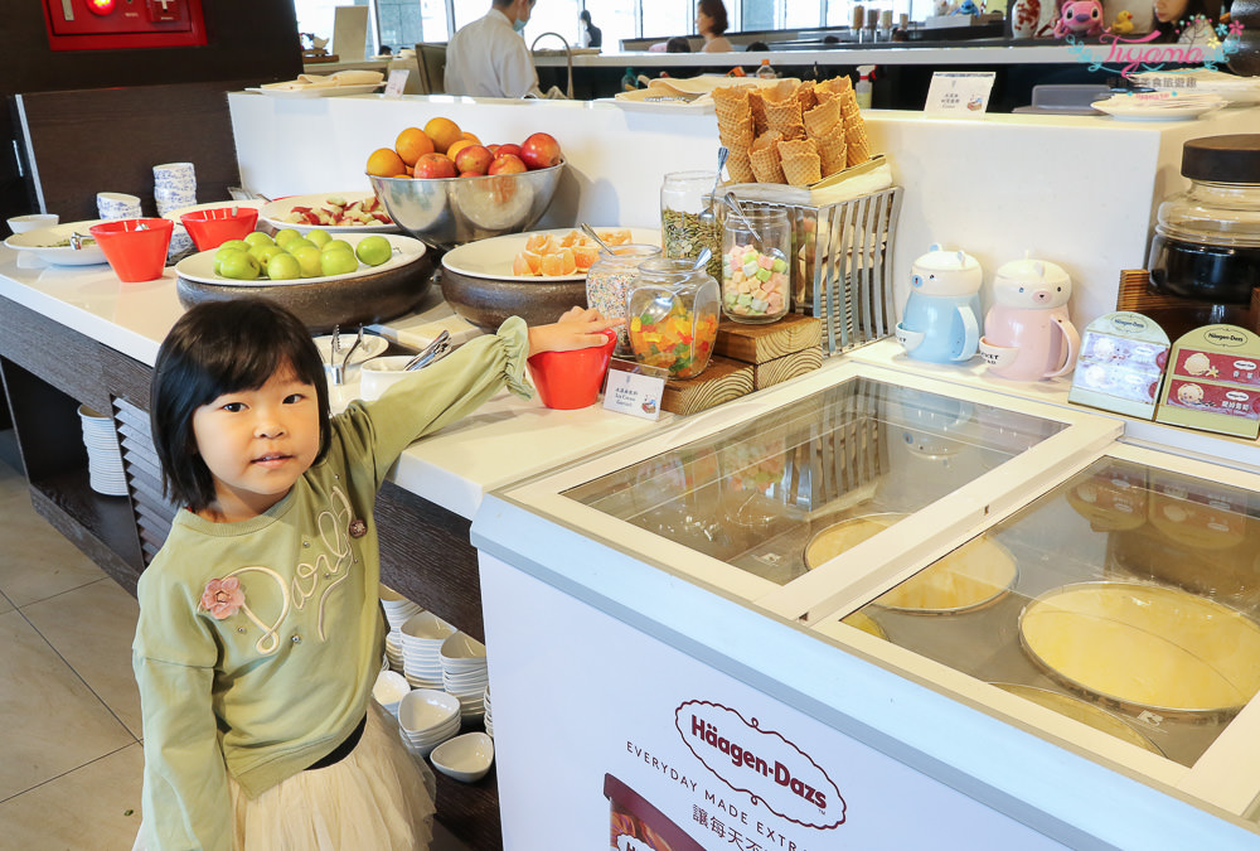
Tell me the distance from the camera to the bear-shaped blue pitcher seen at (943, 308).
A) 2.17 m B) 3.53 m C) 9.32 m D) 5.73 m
A

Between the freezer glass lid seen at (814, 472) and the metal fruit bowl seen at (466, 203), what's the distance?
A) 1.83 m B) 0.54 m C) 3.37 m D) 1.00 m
D

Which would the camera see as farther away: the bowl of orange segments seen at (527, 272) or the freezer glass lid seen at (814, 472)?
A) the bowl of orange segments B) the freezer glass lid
A

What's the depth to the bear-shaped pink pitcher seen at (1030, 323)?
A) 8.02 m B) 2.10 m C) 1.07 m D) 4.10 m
B

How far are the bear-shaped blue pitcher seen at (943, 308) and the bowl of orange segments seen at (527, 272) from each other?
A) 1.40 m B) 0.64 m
B

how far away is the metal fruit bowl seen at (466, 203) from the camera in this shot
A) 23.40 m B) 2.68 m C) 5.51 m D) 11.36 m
B

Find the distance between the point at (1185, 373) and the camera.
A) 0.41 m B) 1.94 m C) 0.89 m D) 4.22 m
B

